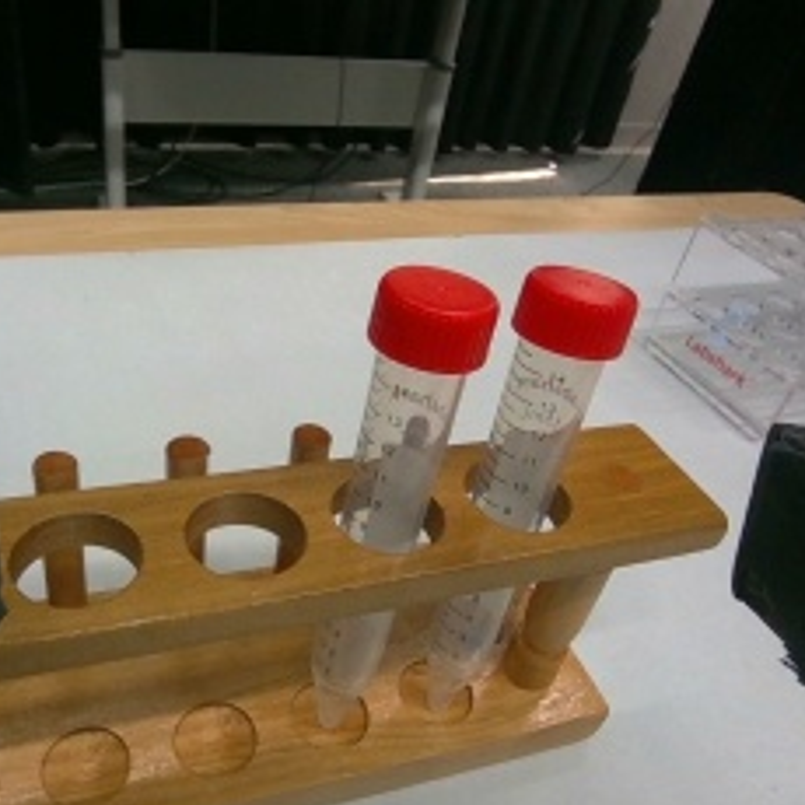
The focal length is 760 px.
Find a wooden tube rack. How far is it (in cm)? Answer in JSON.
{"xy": [127, 726], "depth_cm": 18.5}
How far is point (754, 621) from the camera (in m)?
0.254
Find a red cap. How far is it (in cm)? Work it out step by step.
Pixel: (435, 313)
Edges: (374, 302), (489, 335)
Span in the image = √((489 - 374)² + (335 - 302)²) = 120 px
Real span ≈ 2.0 cm
Depth = focal length · real span / span in the image = 760 · 2.0 / 120 = 12.7 cm
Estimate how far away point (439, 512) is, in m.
0.155
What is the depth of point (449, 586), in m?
0.145
